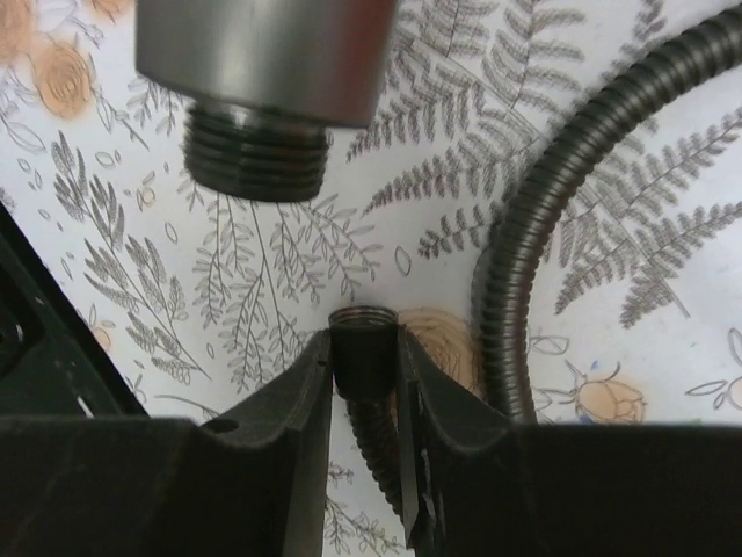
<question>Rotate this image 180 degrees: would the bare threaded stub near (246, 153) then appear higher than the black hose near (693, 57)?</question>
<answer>yes</answer>
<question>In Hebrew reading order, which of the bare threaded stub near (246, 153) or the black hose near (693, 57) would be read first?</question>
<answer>the black hose</answer>
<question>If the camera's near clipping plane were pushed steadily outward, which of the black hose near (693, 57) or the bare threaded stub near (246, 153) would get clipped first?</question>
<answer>the bare threaded stub</answer>
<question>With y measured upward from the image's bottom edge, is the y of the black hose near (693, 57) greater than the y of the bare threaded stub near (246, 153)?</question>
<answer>yes</answer>
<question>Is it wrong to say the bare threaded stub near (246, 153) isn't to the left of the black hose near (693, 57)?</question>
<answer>yes</answer>
